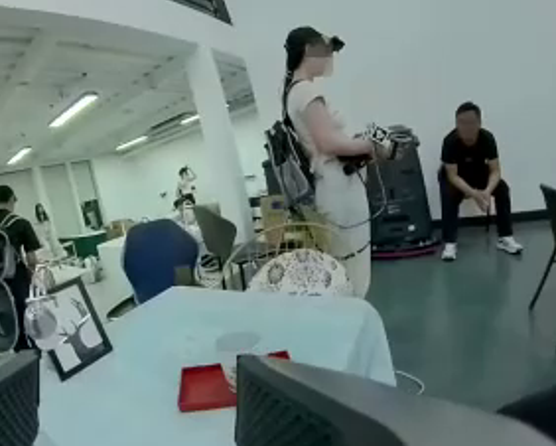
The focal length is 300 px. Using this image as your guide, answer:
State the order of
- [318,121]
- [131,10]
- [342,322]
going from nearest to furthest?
[342,322] < [318,121] < [131,10]

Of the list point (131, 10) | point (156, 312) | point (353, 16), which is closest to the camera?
point (156, 312)

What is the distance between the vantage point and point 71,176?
4.548m

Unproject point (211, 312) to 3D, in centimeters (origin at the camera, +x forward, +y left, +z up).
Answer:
(76.2, 16.0, -23.6)

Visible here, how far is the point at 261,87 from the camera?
338.7 cm

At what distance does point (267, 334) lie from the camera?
0.641 m

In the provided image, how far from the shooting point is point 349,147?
1318 millimetres

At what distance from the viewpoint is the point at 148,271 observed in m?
1.408

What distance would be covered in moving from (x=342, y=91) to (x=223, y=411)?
3171 mm

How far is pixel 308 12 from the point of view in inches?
116.87

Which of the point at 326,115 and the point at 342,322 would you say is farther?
the point at 326,115

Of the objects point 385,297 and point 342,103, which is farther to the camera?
point 342,103

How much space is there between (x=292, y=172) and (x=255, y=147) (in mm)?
4280

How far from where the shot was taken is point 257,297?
828 millimetres

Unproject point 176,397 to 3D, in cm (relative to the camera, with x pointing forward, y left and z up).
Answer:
(45.4, 14.9, -30.2)

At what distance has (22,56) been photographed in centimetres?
179.0

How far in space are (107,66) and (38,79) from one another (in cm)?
82.9

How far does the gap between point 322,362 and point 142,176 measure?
18.103 feet

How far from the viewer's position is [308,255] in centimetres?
124.0

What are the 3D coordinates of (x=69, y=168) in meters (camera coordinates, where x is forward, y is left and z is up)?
(4.521, 3.731, 1.046)

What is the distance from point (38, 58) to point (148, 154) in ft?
11.827

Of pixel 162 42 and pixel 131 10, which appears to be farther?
pixel 162 42

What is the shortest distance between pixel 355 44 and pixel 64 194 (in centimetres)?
514.0
